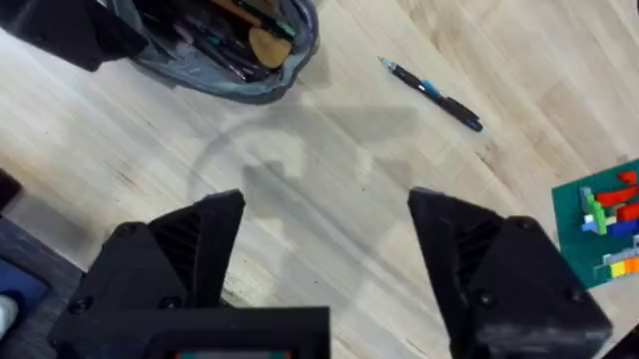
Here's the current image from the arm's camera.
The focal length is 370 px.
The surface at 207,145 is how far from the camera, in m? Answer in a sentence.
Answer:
The z-distance from the camera to the surface at 207,145 is 0.394 m.
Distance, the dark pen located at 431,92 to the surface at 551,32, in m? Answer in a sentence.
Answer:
The direct distance between the dark pen located at 431,92 and the surface at 551,32 works out to 0.158 m.
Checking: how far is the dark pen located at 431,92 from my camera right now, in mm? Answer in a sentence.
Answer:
The range from the camera to the dark pen located at 431,92 is 408 mm.
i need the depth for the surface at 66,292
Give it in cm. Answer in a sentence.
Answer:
Looking through the camera, the surface at 66,292 is about 124.3 cm away.
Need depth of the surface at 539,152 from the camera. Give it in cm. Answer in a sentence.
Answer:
The camera sees the surface at 539,152 at a depth of 44.8 cm.
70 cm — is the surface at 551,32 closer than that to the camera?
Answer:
yes
